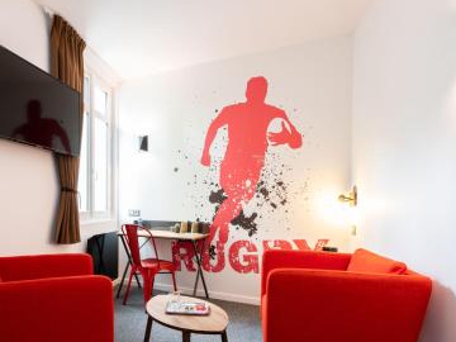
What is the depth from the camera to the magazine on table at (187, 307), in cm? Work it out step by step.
Edge pixels: (165, 306), (210, 308)
True size across the view ≈ 31.7 cm
Size in the image = sqrt((210 - 165)^2 + (308 - 306)^2) = 45 px
Focal length ≈ 270 px
Distance from the camera = focal length * true size / size in the image = 270 * 31.7 / 45 = 190.2 cm
